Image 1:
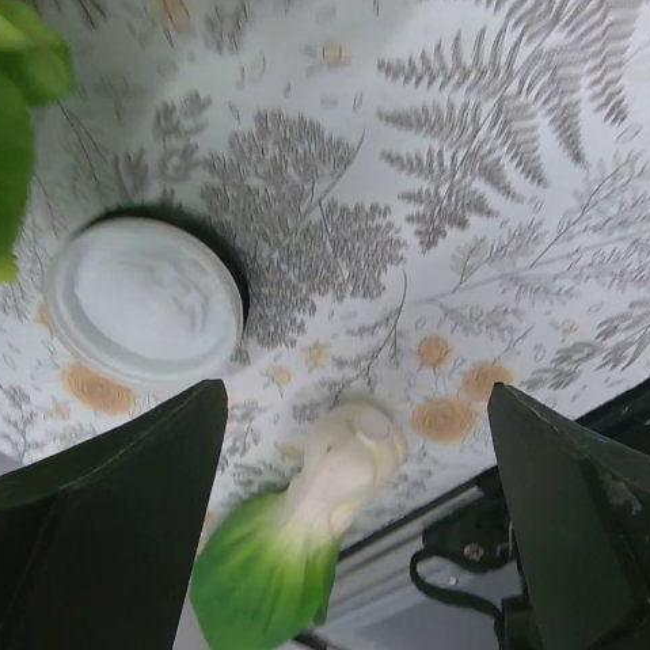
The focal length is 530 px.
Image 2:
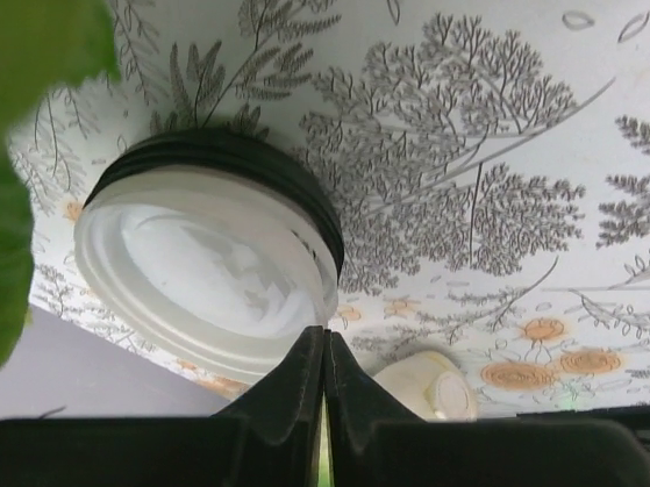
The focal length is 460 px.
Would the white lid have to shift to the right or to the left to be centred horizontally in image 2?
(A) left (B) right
(B)
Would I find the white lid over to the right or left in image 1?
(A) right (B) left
(B)
